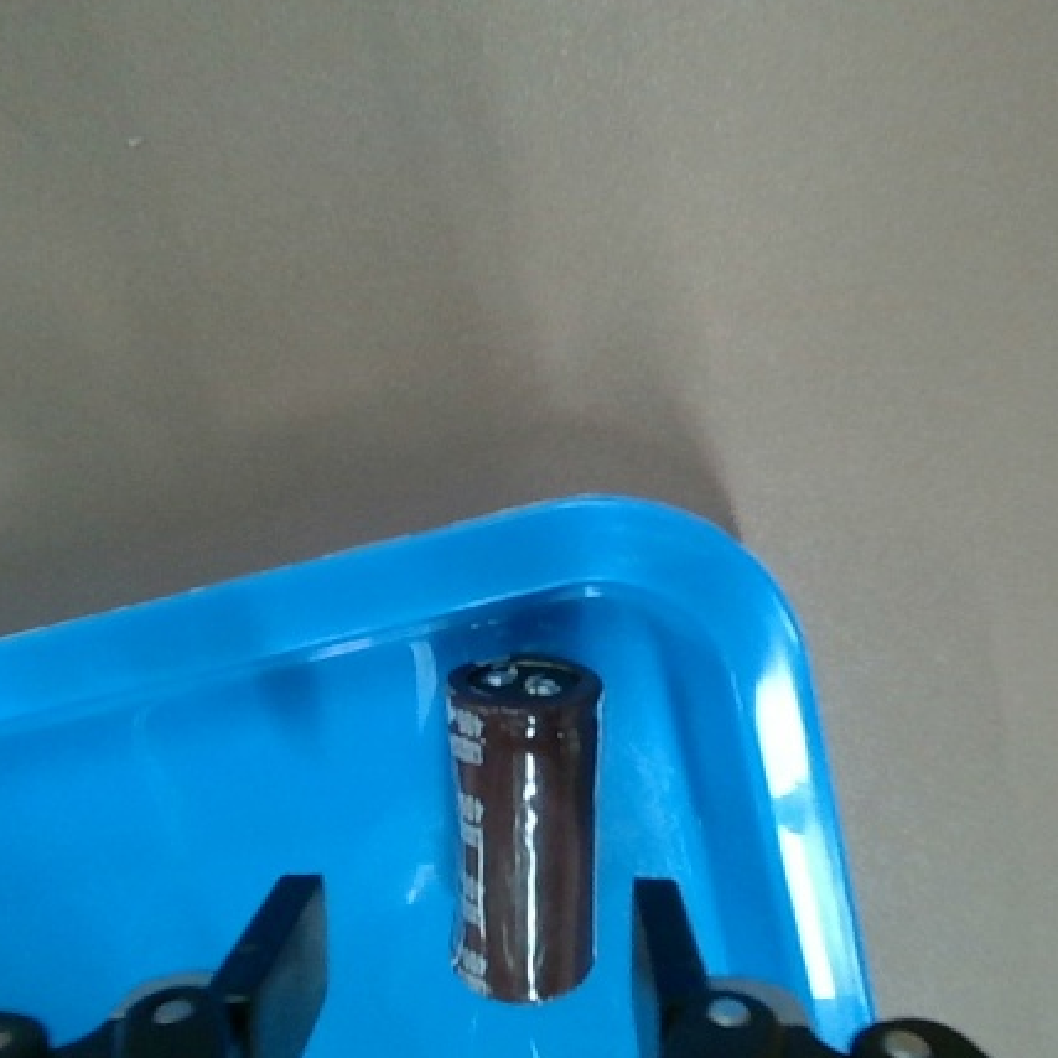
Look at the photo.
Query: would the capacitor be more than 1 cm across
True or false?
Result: True
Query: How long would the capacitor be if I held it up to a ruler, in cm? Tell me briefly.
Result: That's around 7 cm.
